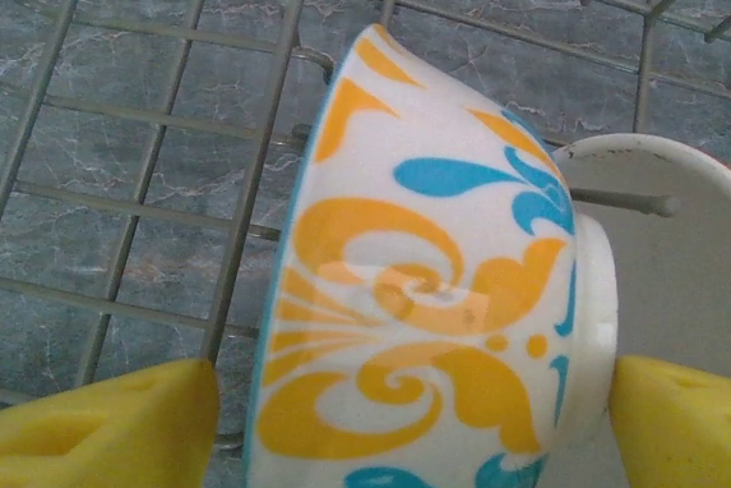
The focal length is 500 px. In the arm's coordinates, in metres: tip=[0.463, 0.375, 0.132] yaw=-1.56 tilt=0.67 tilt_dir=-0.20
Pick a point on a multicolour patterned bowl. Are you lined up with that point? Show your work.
Multicolour patterned bowl: pixel (439, 339)
Where the gripper would land if lowered vertically: (414, 381)
Offset right in the image ≈ -0.001 m
Offset up in the image ≈ 0.010 m
Image right, in the arm's axes = (cos(yaw), sin(yaw)) = (cos(-1.56), sin(-1.56)) = (0.011, -1.000)
Image up, in the arm's axes = (-sin(yaw), cos(yaw)) = (1.000, 0.011)
Move = offset right × image right + offset up × image up = -0.001 × (0.011, -1.000) + 0.010 × (1.000, 0.011) = (0.010, 0.001) m
Goal = tip + move = (0.463, 0.375) + (0.010, 0.001) = (0.473, 0.376) m
Length of the move = √(0.010² + 0.001²) = 0.010 m
Lined up (within 0.02 m)? 0.010 < 0.02, so yes
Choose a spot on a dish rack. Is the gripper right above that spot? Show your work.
Dish rack: pixel (561, 12)
Where the gripper would land if lowered vertically: (414, 381)
Offset right in the image ≈ 0.092 m
Offset up in the image ≈ 0.151 m
Image right, in the arm's axes = (cos(yaw), sin(yaw)) = (cos(-1.56), sin(-1.56)) = (0.011, -1.000)
Image up, in the arm's axes = (-sin(yaw), cos(yaw)) = (1.000, 0.011)
Move = offset right × image right + offset up × image up = 0.092 × (0.011, -1.000) + 0.151 × (1.000, 0.011) = (0.152, -0.090) m
Goal = tip + move = (0.463, 0.375) + (0.152, -0.090) = (0.615, 0.285) m
Length of the move = √(0.152² + (-0.090)²) = 0.177 m
Lined up (within 0.02 m)? 0.177 ≥ 0.02, so no
